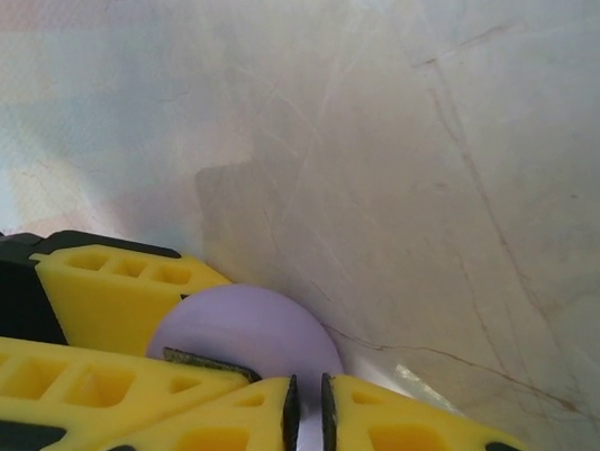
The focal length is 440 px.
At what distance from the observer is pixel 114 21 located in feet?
0.42

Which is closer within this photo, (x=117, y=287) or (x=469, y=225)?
(x=469, y=225)

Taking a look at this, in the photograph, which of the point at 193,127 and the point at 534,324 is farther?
the point at 193,127

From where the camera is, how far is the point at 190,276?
12.6 centimetres

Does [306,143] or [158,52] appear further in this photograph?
[158,52]

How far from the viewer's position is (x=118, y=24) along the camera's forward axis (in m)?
0.13

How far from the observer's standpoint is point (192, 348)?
0.313ft

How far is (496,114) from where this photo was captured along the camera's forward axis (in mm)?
63

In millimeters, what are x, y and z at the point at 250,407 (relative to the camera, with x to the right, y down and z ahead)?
(-8, 31, 73)

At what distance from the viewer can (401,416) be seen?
0.228 ft

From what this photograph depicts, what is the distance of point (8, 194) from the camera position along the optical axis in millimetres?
310

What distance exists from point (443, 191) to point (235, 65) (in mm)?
55

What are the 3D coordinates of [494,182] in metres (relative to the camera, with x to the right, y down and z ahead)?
(0.029, -0.006, 0.066)

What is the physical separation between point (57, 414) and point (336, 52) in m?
0.08

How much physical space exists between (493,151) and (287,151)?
44mm

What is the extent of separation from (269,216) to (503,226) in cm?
5.6

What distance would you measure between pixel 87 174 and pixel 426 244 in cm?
15.9

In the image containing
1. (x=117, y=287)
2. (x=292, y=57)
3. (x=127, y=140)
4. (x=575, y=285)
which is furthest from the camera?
(x=127, y=140)

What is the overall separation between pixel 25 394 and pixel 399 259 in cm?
7.4

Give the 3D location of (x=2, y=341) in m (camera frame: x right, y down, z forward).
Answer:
(-0.059, 0.023, 0.087)

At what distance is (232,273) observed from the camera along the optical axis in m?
0.13

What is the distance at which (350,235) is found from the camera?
91mm

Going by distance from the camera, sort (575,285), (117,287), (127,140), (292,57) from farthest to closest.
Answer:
(127,140), (117,287), (292,57), (575,285)
